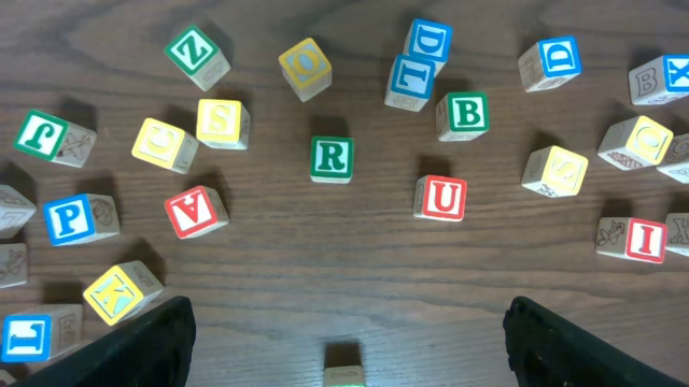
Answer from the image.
Looking down the gripper's axis, the fingertips are behind the yellow-edged cube at column 556, row 167 by 169 millimeters.
The remaining forward travel before the fingers are even with the green-topped cube at column 331, row 148 is 168 millimeters.
The estimated depth of the yellow-topped cube at column 166, row 146 from the camera is 244 millimeters.
Measured sideways from the fingers, the position of the yellow-topped cube at column 166, row 146 is 127 millimeters to the left.
The side-to-side move that centers the gripper on the green-topped cube at column 331, row 148 is 11 millimeters to the left.
From the hand's current position, the yellow-edged cube at column 556, row 167 is to the right.
